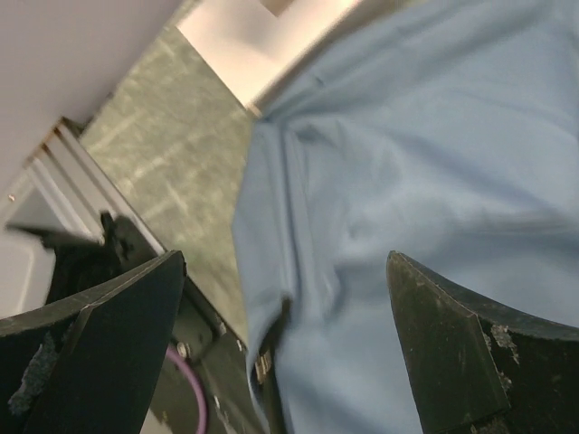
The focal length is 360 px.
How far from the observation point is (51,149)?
50.7 centimetres

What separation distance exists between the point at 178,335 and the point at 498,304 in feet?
1.160

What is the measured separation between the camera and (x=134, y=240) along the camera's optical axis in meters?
0.417

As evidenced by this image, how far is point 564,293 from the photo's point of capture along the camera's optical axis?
7.94 inches

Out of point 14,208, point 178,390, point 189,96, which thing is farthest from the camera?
point 14,208

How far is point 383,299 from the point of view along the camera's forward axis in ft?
0.803

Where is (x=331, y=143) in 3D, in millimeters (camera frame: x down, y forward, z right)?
(-60, 297, 29)

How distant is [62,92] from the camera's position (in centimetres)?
48.3

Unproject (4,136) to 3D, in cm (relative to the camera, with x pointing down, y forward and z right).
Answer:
(-10.6, 47.0, -39.1)

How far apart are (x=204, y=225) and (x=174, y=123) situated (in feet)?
0.469

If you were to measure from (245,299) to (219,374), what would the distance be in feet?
0.325

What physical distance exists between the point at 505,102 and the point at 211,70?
330mm

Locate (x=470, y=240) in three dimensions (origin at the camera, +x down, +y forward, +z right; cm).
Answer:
(1.6, 22.5, 11.1)

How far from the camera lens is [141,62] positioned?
0.483m

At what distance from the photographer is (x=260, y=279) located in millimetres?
320

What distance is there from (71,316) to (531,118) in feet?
0.928

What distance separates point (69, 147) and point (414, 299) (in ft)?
1.770

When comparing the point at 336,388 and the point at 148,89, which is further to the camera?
the point at 148,89

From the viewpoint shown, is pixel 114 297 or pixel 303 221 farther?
pixel 303 221

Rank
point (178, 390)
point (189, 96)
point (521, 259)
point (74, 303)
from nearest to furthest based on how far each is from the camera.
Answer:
point (74, 303) < point (521, 259) < point (178, 390) < point (189, 96)

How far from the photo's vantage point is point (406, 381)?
0.255m

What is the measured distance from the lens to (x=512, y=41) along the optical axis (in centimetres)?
26.5

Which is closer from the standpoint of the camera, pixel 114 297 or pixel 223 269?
pixel 114 297
